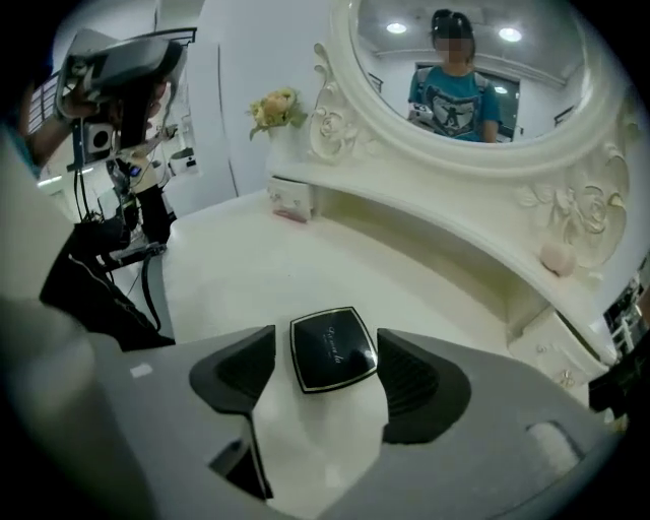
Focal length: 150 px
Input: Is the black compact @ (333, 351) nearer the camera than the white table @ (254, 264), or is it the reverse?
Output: black compact
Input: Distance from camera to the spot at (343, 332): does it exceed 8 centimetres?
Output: yes
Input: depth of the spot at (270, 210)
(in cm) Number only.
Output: 35.5
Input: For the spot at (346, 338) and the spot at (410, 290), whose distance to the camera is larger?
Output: spot at (410, 290)
